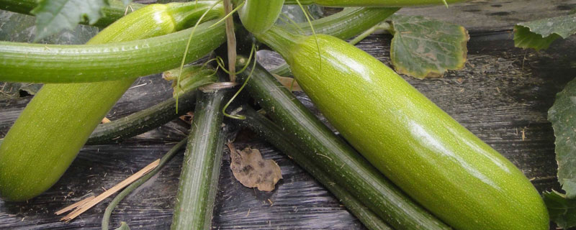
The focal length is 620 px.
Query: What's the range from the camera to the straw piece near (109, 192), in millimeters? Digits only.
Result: 463
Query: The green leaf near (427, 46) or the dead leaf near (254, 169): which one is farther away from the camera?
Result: green leaf
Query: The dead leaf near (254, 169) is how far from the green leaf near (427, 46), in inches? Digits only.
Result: 7.9
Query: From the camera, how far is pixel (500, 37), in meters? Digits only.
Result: 0.595
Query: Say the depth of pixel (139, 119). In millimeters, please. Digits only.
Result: 476
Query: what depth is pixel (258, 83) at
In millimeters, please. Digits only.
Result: 454
